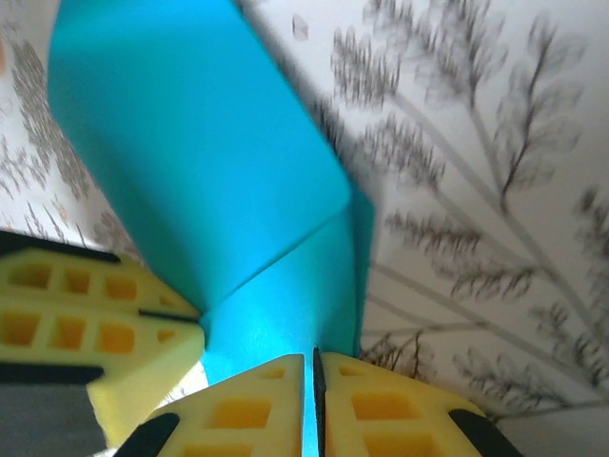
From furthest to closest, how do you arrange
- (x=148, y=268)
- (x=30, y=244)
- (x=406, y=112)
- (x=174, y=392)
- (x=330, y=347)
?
(x=174, y=392) → (x=148, y=268) → (x=30, y=244) → (x=330, y=347) → (x=406, y=112)

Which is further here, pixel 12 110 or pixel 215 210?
pixel 12 110

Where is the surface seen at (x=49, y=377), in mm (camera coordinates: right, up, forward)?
(-61, -35, 87)

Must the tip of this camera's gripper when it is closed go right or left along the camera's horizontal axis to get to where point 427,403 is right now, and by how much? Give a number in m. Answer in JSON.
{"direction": "right", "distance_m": 0.020}

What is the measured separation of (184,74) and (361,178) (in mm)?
58

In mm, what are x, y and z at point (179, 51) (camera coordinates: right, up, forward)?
(-33, 46, 96)

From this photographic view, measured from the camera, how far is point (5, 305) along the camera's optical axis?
0.094 meters

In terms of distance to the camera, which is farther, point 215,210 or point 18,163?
point 18,163

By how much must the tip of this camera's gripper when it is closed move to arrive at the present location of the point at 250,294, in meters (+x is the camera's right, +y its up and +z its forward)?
(-0.017, 0.016, 0.014)

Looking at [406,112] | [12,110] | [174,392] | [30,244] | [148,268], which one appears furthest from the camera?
[12,110]

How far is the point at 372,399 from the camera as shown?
7.0 centimetres

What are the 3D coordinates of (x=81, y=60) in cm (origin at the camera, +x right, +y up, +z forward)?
(-8.0, 5.9, 12.9)

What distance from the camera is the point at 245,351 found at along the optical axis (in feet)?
0.384

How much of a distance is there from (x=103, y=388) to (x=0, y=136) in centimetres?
20.9

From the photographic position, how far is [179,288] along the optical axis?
131 millimetres

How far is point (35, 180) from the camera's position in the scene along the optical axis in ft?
0.666

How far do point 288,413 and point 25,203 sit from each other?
245mm

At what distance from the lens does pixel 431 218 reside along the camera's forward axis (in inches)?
2.62

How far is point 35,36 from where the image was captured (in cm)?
15.0

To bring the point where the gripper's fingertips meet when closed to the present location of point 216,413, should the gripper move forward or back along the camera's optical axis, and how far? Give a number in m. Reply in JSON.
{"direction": "back", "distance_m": 0.027}

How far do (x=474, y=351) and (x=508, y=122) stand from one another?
0.135ft

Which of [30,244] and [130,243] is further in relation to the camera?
[130,243]

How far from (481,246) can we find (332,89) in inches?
1.56

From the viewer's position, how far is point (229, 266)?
110 millimetres

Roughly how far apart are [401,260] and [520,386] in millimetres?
30

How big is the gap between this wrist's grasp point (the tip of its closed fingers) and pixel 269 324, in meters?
0.019

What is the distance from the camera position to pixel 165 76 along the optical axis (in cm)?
10.3
